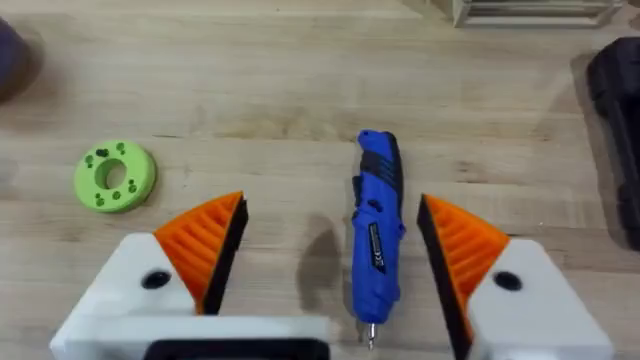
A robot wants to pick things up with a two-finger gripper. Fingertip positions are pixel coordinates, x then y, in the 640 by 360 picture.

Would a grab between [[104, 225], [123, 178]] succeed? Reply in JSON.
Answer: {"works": true}

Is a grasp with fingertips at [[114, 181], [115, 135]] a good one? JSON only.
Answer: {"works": true}

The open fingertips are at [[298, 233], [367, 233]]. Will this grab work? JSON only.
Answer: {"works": false, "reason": "finger_hits_object"}

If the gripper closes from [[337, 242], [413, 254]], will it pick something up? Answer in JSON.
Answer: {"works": true}

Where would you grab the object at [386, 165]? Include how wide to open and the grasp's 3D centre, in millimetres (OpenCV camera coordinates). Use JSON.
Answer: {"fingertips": [[342, 221], [412, 223]], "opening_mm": 76, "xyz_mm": [58, 52, 401]}

